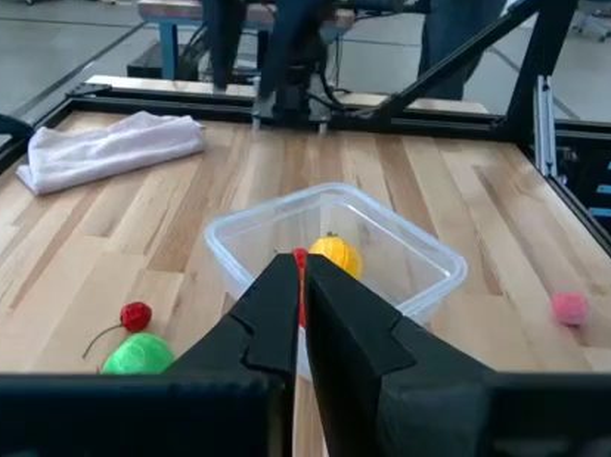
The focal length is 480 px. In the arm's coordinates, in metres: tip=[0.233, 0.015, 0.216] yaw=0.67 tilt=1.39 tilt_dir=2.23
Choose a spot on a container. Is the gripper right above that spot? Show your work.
Container: pixel (413, 270)
Going straight down, the gripper lands: below the picture
Offset right in the picture ≈ 0.133 m
Offset up in the picture ≈ 0.260 m
Picture right, in the arm's axes = (cos(yaw), sin(yaw)) = (cos(0.67), sin(0.67)) = (0.784, 0.621)
Picture up, in the arm's axes = (-sin(yaw), cos(yaw)) = (-0.621, 0.784)
Move = offset right × picture right + offset up × picture up = 0.133 × (0.784, 0.621) + 0.260 × (-0.621, 0.784) = (-0.057, 0.286) m
Target = tip + move = (0.233, 0.015) + (-0.057, 0.286) = (0.176, 0.301) m
Length of the move = √((-0.057)² + 0.286²) = 0.292 m
Lined up (within 0.02 m)? 0.292 ≥ 0.02, so no
